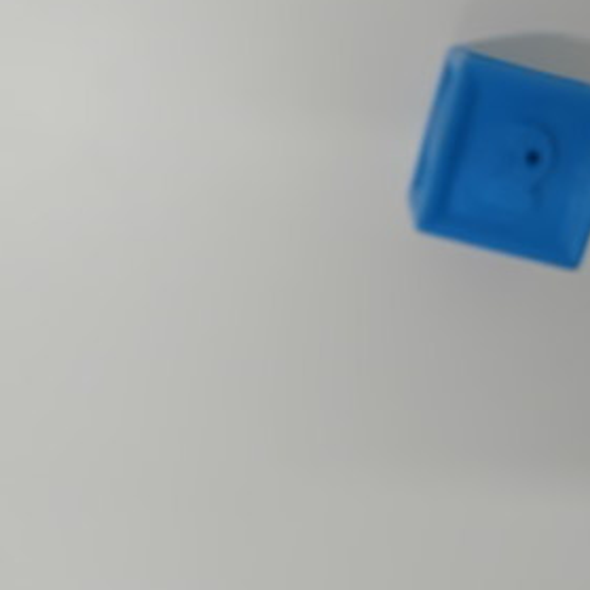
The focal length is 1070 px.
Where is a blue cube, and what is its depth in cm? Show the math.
Location: (519, 153)
Opposite edges: (492, 249), (543, 72)
Size in the image = √((543 - 492)² + (249 - 72)²) = 184 px
Physical size ≈ 5.5 cm
Distance from the camera = focal length × physical size / size in the image = 1070 × 5.5 / 184 = 32.0 cm
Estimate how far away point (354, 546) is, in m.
0.42
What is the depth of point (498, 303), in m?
0.39
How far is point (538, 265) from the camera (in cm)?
38.7
